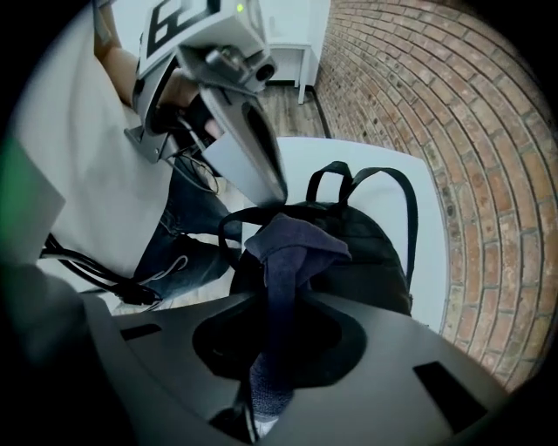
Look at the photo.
Q: quick q: point x=224, y=300 farther from cam than the dark blue cloth at pixel x=292, y=248? Write 1 for yes and 0 for no.
A: 0
Q: Find the real distance, not the image one, between point x=323, y=177 and the backpack at pixel x=365, y=252. Answer in a sentence.
A: They're about 17.9 centimeters apart.
Q: Which object, the backpack at pixel x=365, y=252 or point x=385, y=197, has more distance to the camera? Answer in a sentence.
A: The farther one is point x=385, y=197.
Q: Need the closer of point x=316, y=104 and point x=397, y=262 to the camera. Answer in a sentence.
A: That would be point x=397, y=262.
Q: Say the depth of point x=323, y=177. Tell me briefly.
A: About 27.8 centimeters from the camera.
Q: What's the camera's distance to point x=397, y=278? Tell me briefly.
A: Depth: 15.9 centimeters.
